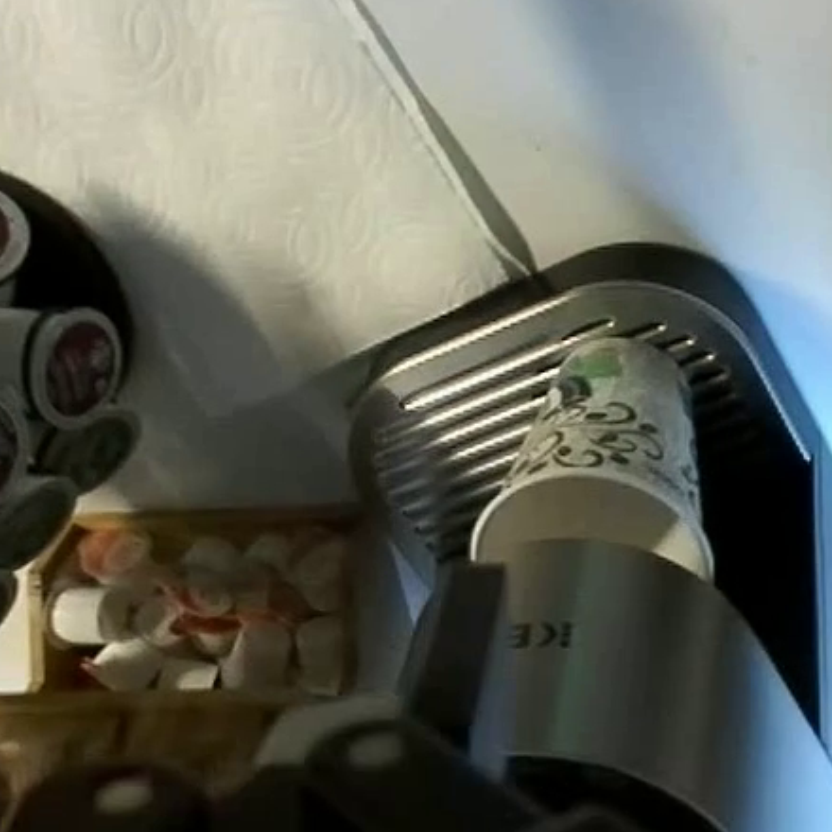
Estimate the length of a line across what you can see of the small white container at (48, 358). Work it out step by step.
True size ≈ 4.4 cm
Edges: (42, 312), (42, 422)
Size in the image = 422 − 312 = 110 px
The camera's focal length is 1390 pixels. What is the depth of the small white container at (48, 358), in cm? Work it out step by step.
Depth = focal length × true size ÷ size in the image = 1390 × 4.4 ÷ 110 = 55.6 cm
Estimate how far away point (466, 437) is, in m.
0.610
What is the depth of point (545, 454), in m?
0.496
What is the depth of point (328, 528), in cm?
67.7
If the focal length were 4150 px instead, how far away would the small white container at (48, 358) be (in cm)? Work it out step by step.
Depth = focal length × true size ÷ size in the image = 4150 × 4.4 ÷ 110 = 166.0 cm
